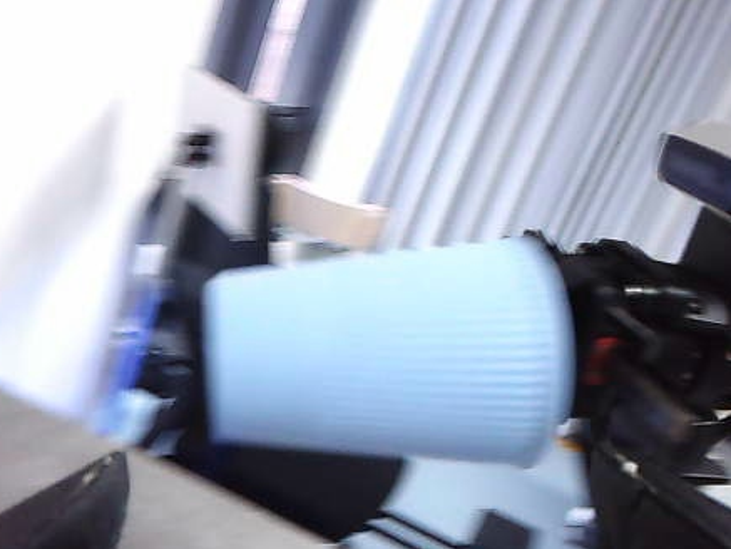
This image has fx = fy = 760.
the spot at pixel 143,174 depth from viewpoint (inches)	60.0
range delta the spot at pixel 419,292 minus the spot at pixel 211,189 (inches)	-38.7
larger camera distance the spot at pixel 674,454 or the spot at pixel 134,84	spot at pixel 134,84
